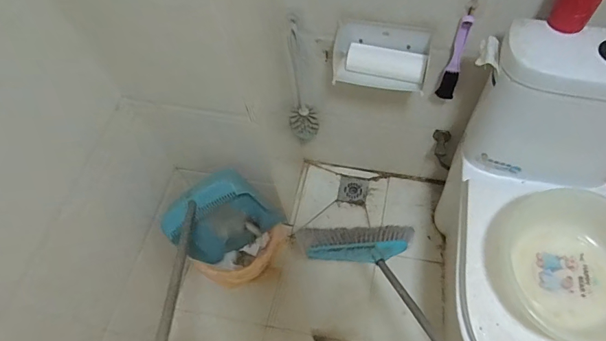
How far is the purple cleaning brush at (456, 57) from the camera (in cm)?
93.0
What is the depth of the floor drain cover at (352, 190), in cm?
147.9
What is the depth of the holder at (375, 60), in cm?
93.1
